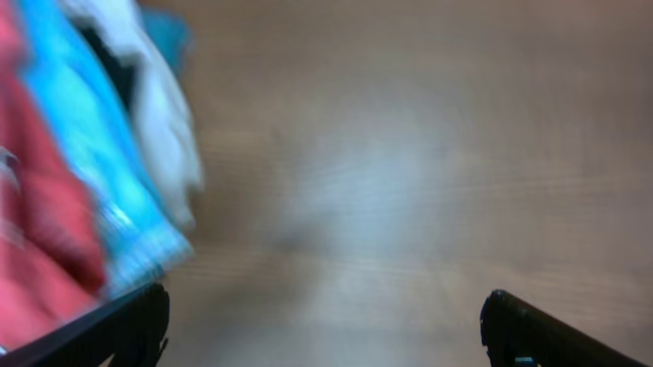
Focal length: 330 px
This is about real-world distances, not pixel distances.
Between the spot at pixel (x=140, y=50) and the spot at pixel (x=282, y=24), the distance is 15.1 centimetres.
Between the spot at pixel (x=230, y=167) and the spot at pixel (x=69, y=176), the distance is 15.9 centimetres.
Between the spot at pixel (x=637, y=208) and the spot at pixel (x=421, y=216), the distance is 26.1 centimetres.
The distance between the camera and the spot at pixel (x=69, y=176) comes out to 19.0 centimetres.
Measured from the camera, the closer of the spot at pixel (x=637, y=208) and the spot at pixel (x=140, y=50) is the spot at pixel (x=140, y=50).
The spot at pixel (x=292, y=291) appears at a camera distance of 33.7 centimetres.
